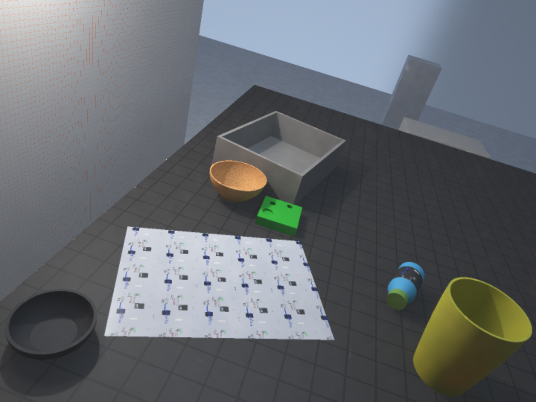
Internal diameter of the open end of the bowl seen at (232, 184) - 10.7 centimeters
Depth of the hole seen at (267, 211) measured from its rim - 0.4 centimeters
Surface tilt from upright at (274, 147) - 90°
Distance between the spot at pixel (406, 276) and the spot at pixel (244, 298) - 26.4 centimeters
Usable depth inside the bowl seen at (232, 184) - 4.3 centimeters
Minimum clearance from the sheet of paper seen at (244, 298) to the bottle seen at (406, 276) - 10.5 centimeters
